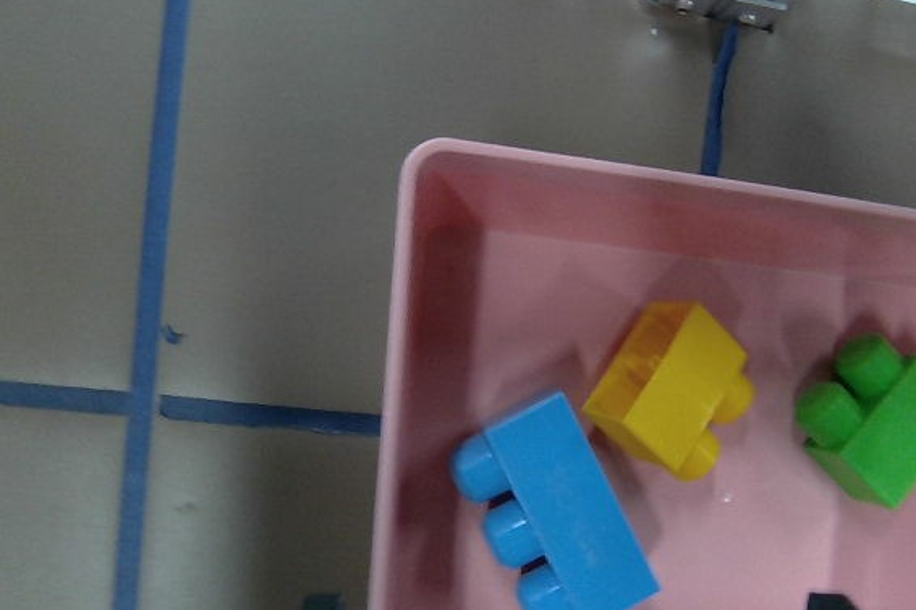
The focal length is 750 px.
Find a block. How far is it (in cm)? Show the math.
Location: (555, 525)
Edge pixels: (493, 550), (613, 490)
Size in pixels = sqrt((613 - 493)^2 + (550 - 490)^2) = 134 px
Physical size: about 5.7 cm
Depth = focal length * physical size / size in pixels = 750 * 5.7 / 134 = 31.9 cm
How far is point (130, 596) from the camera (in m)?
0.321
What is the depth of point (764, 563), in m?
0.367
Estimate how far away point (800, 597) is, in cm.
37.0
